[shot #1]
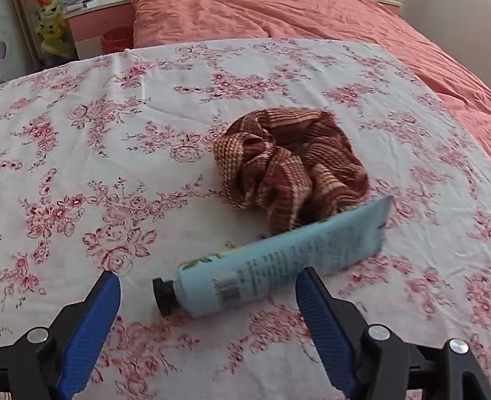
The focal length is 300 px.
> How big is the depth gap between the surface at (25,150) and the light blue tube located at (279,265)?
6.5 centimeters
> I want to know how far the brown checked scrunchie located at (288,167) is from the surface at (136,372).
11.5 centimeters
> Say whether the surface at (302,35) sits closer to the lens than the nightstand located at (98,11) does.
yes
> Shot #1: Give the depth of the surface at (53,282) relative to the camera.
12.7 centimeters
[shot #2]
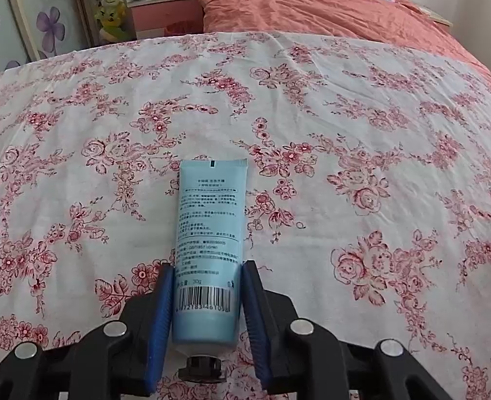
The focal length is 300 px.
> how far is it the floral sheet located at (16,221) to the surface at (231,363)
14.5 centimeters
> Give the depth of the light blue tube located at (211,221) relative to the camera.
12.6 centimeters
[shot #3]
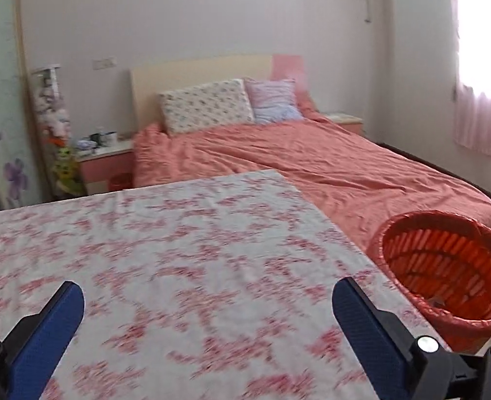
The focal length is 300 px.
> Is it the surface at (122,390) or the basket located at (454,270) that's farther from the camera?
the basket located at (454,270)
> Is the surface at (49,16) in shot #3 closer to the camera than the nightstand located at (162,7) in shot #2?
no
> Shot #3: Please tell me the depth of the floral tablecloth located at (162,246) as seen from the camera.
40.9 centimeters
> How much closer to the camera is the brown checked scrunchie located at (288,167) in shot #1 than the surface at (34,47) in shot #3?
159.4 centimeters
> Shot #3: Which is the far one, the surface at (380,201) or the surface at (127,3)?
the surface at (127,3)
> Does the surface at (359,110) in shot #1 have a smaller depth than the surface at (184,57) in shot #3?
yes
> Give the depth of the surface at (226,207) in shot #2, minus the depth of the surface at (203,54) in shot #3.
-212.4 centimeters
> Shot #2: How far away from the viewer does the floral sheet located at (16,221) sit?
14.1 centimeters
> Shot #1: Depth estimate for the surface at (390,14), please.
138.0 centimeters
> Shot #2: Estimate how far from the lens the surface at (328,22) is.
113.1 centimeters
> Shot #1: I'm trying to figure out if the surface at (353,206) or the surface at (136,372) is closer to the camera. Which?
the surface at (136,372)
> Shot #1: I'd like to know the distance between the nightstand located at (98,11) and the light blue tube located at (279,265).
183.5 centimeters
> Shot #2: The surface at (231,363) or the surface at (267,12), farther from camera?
the surface at (267,12)
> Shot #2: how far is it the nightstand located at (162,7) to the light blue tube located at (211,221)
180.8 centimeters
